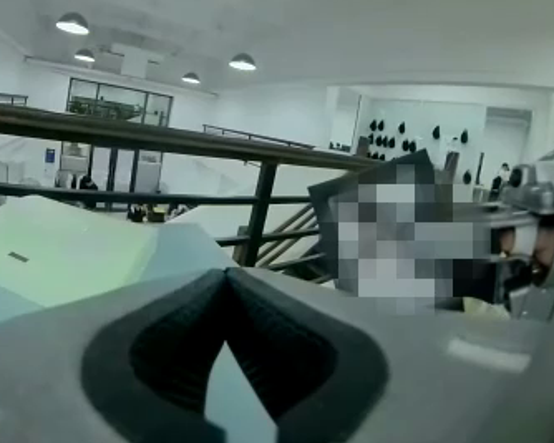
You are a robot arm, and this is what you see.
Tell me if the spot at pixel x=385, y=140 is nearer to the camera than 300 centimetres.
no

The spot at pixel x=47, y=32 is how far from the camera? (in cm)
That's 265.4 centimetres.

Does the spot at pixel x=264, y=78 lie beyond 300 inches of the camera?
no

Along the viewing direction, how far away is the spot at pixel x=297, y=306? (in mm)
The camera is 78 millimetres from the spot at pixel x=297, y=306.

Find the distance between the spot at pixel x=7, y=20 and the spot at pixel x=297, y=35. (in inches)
It's about 217.3 inches.

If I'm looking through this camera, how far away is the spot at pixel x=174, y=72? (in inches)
Its depth is about 204.6 inches.

